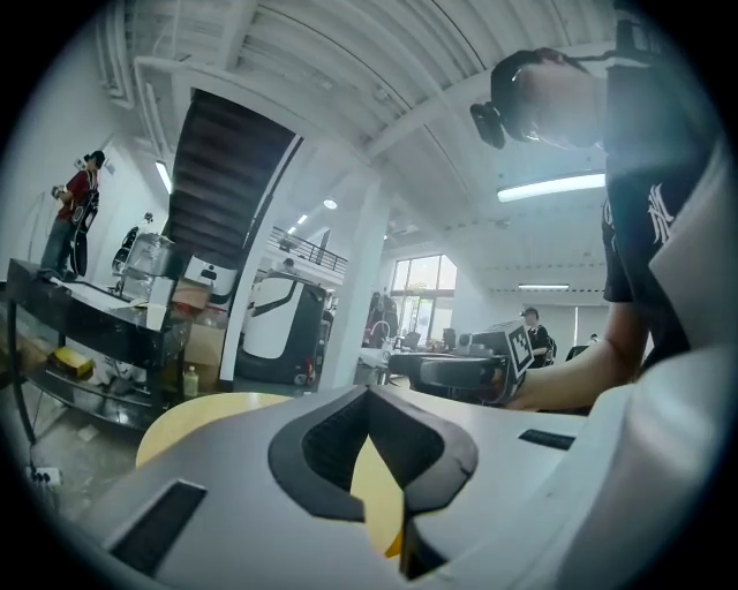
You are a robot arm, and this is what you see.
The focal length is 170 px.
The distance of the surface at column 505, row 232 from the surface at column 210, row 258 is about 3.97 m.
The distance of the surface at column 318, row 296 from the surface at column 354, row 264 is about 0.50 m.
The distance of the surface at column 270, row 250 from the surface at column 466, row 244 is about 6.18 m.
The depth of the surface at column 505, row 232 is 2.28 m.
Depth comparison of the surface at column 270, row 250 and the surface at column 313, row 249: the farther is the surface at column 313, row 249.
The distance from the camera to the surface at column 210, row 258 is 1.41 m.
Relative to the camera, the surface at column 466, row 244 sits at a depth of 2.98 m.
